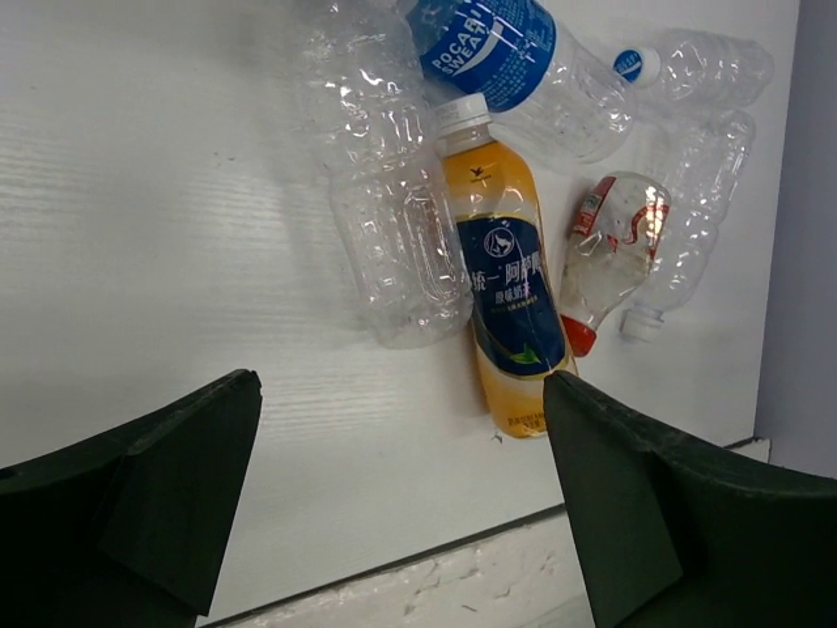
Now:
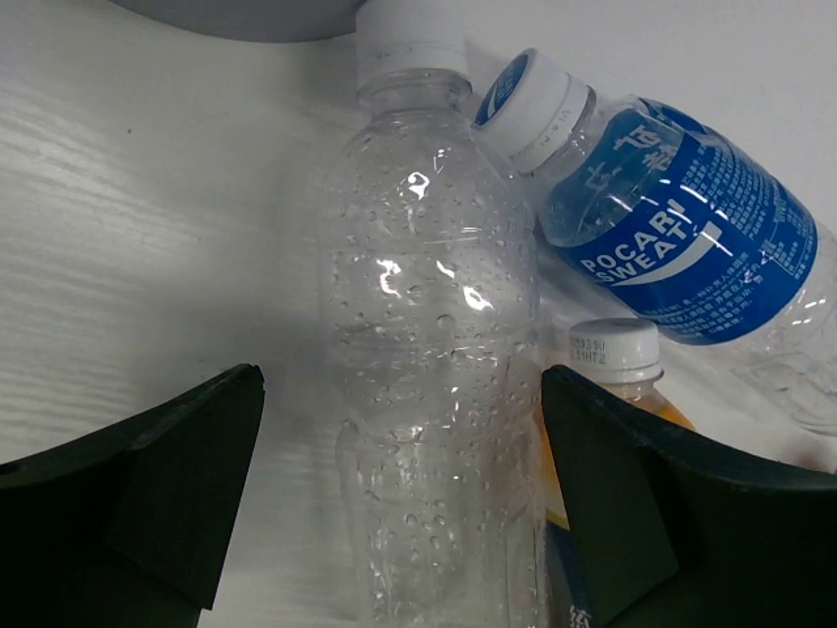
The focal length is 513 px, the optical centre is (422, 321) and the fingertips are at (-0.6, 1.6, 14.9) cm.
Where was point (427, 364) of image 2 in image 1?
[363, 125]
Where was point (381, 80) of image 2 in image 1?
out of view
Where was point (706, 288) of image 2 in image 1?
[503, 64]
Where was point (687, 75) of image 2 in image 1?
out of view
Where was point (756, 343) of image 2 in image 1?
[537, 99]
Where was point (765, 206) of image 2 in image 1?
[523, 8]
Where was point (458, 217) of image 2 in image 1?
[357, 31]
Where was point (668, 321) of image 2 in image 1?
[488, 94]
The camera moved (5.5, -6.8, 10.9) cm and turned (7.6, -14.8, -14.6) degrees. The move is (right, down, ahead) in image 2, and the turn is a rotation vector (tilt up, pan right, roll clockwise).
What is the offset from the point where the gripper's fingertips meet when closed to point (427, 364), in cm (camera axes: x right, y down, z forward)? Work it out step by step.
In image 1: (363, 125)
Lens distortion: small
Corrected for the turn = (363, 125) rotated by (-7.6, 14.8, 14.6) degrees = (537, 205)
Shift in y = 205 - 364 = -159 px
Pixels from centre = 205 - 321 = -116 px
Depth = (focal length * move down - pixels from centre * move ahead) / shift = (513 * (-6.8) - (-116) * 10.9) / (-159) = (-3488.4 - (-1264.4)) / (-159) = -2224 / (-159) = 14.0 cm
Right of the camera = (x - centre x) * depth / focal length = (427 - 422) * 14.0 / 513 = 0.1 cm
Down from the camera = (y - centre y) * depth / focal length = (364 - 321) * 14.0 / 513 = 1.2 cm
From the fingertips = (right, down, depth) - fingertips = (0.1, 1.2, 14.0) - (-0.6, 1.6, 14.9) = (0.7, -0.4, -0.9) cm
Would the fingertips close on that exact spot? maybe
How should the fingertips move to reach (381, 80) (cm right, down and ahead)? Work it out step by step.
In image 1: out of view, so can't triangulate
Depth by eye ~ 13.6 cm
Right of the camera = (x - centre x) * depth / focal length = (381 - 422) * 13.6 / 513 = -1.1 cm
Down from the camera = (y - centre y) * depth / focal length = (80 - 321) * 13.6 / 513 = -6.4 cm
From the fingertips = (right, down, depth) - fingertips = (-1.1, -6.4, 13.6) - (-0.6, 1.6, 14.9) = (-0.5, -8.0, -1.3) cm
Would the fingertips close on that exact spot? no
